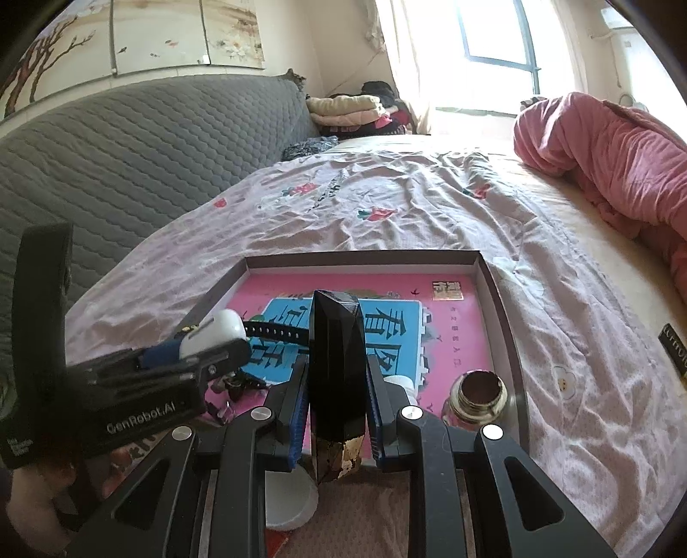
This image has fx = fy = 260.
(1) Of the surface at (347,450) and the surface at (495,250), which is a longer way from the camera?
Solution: the surface at (495,250)
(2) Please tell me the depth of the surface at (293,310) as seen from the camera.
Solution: 11.1 inches
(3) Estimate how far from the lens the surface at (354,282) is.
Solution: 11.9 inches
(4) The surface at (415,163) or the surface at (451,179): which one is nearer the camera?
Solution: the surface at (451,179)
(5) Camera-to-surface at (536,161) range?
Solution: 24.1 inches
